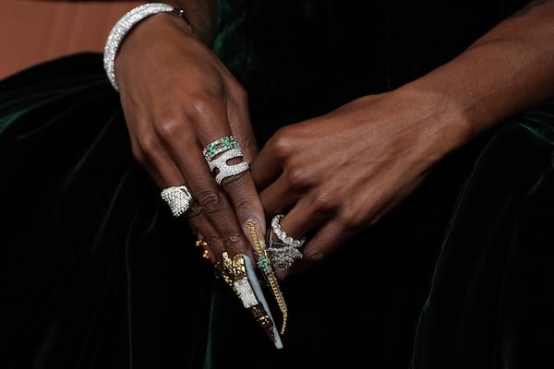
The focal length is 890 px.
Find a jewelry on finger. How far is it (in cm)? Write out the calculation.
Pixel: (268, 272)
Opposite edges: (249, 220), (285, 329)
Size in the image = sqrt((285 - 249)^2 + (329 - 220)^2) = 115 px
True size: about 7.1 cm
Distance = focal length * true size / size in the image = 890 * 7.1 / 115 = 54.9 cm
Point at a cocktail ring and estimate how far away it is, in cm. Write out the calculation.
Pixel: (283, 246)
Opposite edges: (276, 215), (288, 267)
Size in the image = sqrt((288 - 276)^2 + (267 - 215)^2) = 53 px
True size: about 3.4 cm
Distance = focal length * true size / size in the image = 890 * 3.4 / 53 = 57.1 cm
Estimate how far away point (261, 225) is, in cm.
56.1
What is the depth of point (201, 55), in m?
0.615
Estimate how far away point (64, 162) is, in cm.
60.2
